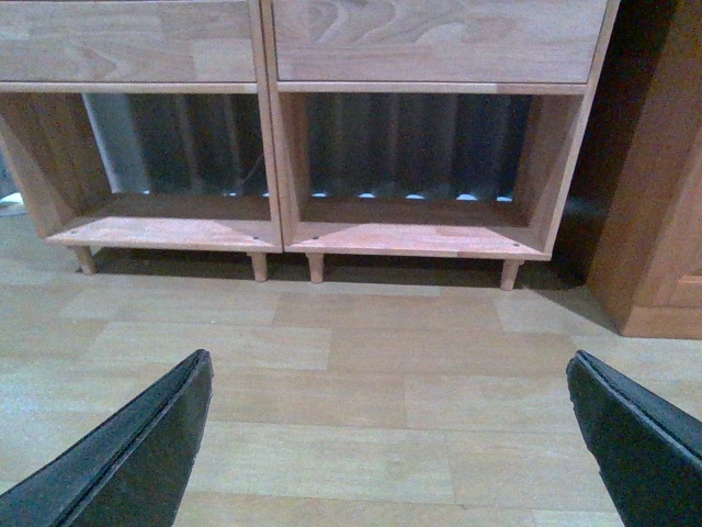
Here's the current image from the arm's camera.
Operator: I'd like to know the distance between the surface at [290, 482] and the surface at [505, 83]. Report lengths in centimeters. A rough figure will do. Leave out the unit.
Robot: 76
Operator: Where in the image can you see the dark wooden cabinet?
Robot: [664, 219]
